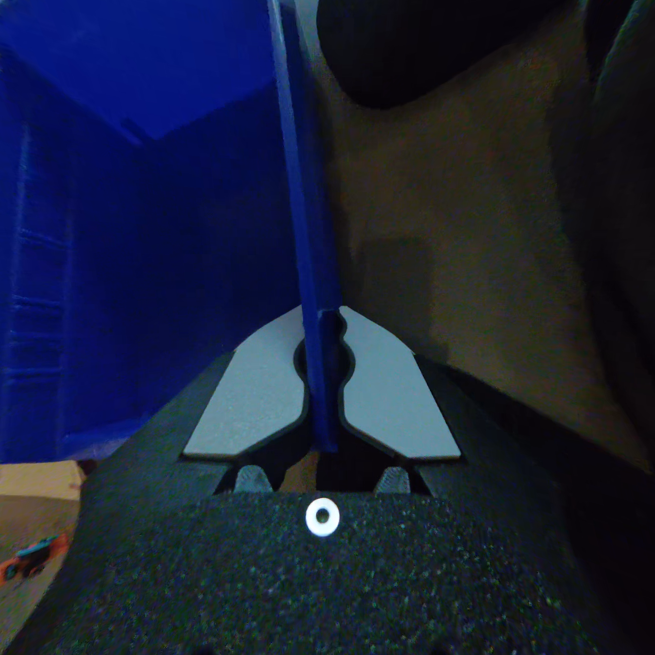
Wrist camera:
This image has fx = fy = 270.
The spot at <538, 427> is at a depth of 14.5 centimetres.
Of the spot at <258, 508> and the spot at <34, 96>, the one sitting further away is the spot at <34, 96>.
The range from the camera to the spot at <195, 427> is 6.9 centimetres.
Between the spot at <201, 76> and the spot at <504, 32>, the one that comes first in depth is the spot at <504, 32>.
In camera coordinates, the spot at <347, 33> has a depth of 19.1 centimetres.
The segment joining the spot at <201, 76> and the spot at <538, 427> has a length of 33.7 centimetres.
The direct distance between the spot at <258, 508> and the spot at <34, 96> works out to 31.8 centimetres.
